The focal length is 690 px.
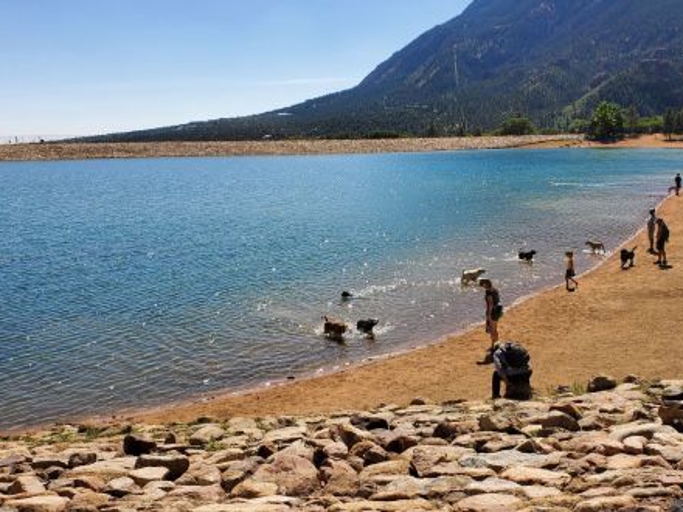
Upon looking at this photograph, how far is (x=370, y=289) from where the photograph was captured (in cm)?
3260

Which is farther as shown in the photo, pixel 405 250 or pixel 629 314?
pixel 405 250

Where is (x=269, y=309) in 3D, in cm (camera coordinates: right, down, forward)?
(-301, 225, 2920)

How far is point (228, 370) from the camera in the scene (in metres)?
22.3

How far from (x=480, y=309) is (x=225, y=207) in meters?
49.5

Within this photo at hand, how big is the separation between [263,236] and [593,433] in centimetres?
4248

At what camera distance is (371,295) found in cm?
3131

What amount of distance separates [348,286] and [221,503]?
25.7 meters

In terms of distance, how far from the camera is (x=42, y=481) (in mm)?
9395

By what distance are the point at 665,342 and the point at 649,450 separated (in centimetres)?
1251

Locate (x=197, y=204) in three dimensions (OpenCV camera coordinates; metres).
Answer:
(-15.93, -5.78, 77.88)

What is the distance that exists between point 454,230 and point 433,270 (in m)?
14.9

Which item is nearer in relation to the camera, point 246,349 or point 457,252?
point 246,349

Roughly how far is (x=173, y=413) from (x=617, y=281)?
793 inches

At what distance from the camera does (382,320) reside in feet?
89.7

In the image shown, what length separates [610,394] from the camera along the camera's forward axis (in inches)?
512

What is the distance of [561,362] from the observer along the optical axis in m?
19.1

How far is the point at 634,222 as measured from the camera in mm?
49995

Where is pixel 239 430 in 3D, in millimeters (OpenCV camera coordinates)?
(-1873, 3228, 12905)

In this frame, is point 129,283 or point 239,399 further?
point 129,283

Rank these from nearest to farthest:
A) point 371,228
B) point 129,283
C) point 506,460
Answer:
point 506,460, point 129,283, point 371,228

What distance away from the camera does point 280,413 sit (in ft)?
56.9

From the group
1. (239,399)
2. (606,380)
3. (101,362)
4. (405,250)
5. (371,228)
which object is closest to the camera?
(606,380)
